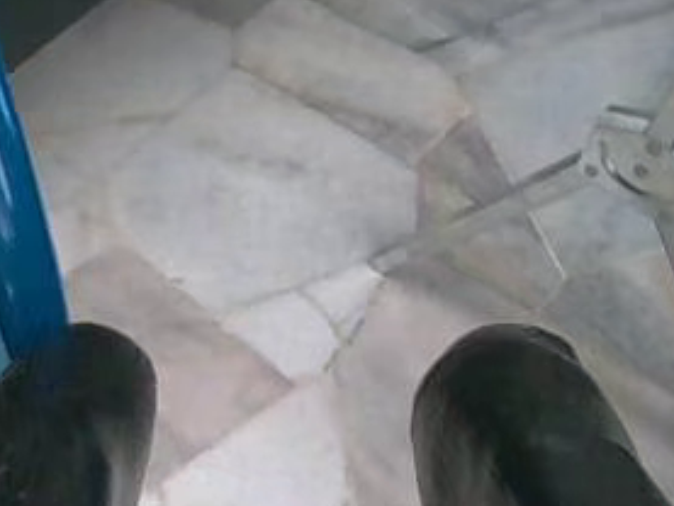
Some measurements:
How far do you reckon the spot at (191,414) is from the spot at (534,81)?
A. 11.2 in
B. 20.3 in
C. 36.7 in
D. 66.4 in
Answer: B
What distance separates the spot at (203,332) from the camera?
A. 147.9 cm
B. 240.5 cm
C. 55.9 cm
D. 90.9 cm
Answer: D
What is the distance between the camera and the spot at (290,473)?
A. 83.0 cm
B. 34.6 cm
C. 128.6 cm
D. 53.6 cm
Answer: A
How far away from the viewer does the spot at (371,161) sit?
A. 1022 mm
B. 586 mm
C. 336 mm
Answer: A
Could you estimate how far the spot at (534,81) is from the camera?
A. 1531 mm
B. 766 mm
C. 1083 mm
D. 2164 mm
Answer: C
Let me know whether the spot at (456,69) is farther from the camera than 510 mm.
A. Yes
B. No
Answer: A
